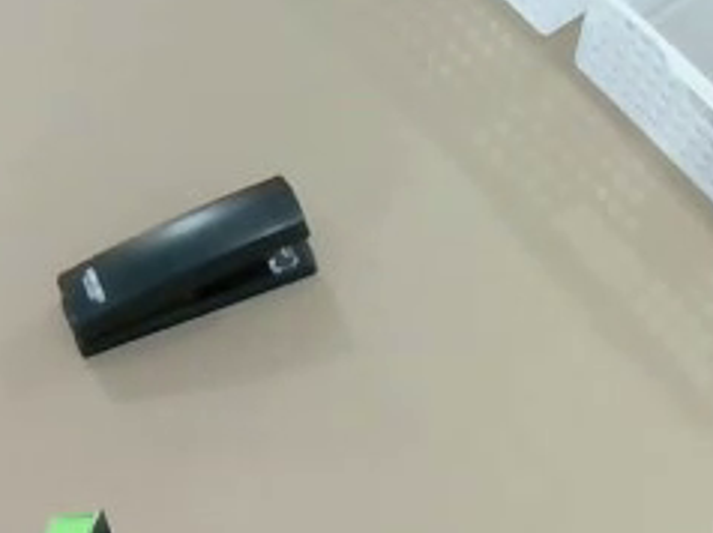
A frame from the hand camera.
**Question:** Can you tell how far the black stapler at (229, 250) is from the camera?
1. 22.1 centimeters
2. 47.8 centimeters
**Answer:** 2.

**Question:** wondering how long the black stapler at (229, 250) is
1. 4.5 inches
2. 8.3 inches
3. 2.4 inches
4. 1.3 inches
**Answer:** 1.

